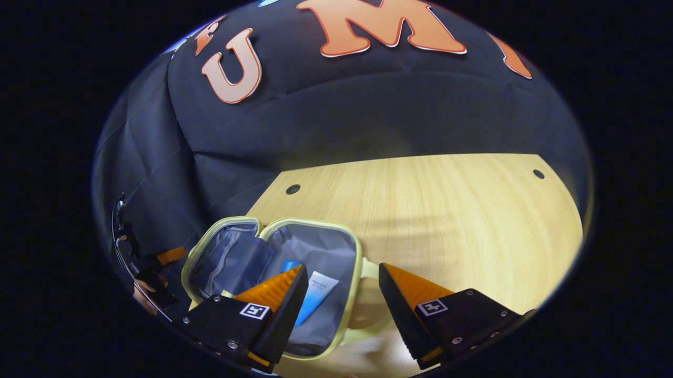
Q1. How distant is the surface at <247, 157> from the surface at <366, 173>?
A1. Straight-line distance, the surface at <366, 173> to the surface at <247, 157>: 46.5 centimeters.

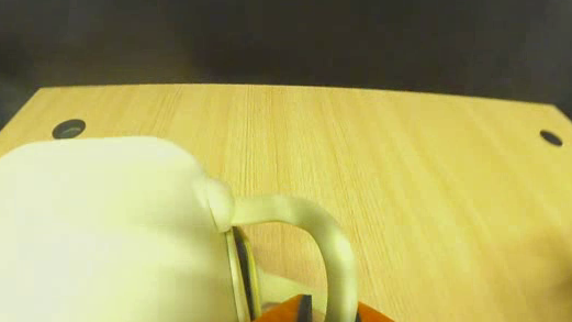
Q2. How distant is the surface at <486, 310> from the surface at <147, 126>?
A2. Straight-line distance, the surface at <147, 126> to the surface at <486, 310>: 52.7 centimeters.

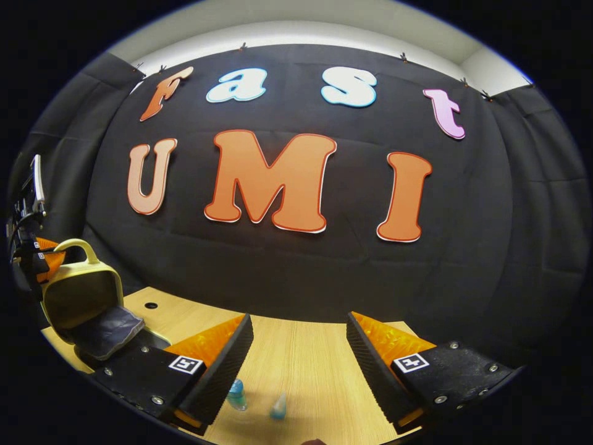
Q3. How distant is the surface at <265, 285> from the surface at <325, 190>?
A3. Straight-line distance, the surface at <325, 190> to the surface at <265, 285>: 37.0 centimeters.

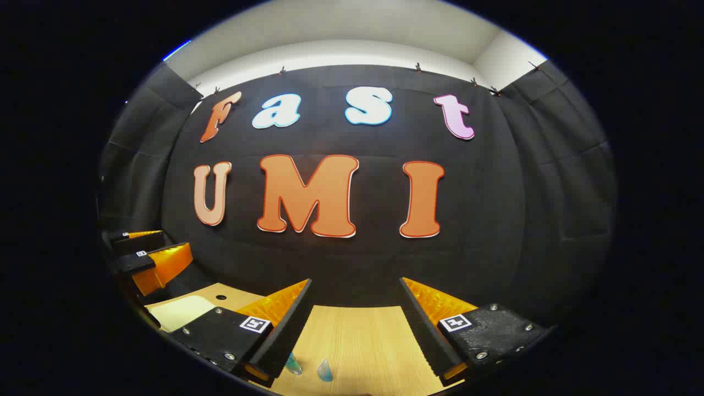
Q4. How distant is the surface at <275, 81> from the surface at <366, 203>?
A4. Straight-line distance, the surface at <366, 203> to the surface at <275, 81>: 84.1 centimeters.

